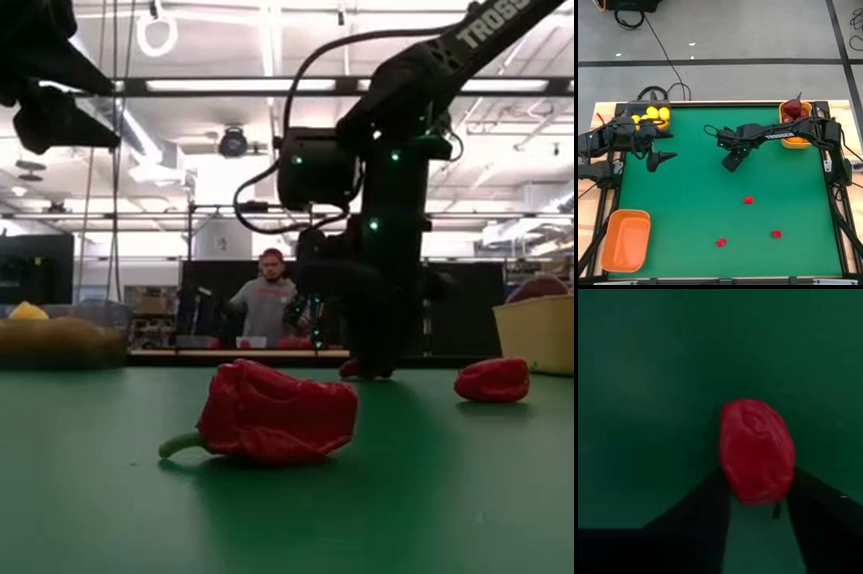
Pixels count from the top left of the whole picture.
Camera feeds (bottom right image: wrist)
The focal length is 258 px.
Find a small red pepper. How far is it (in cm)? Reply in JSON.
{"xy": [756, 450], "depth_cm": 9.2}
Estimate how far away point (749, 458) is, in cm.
9.3
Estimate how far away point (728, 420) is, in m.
0.10
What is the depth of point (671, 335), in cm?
10.0
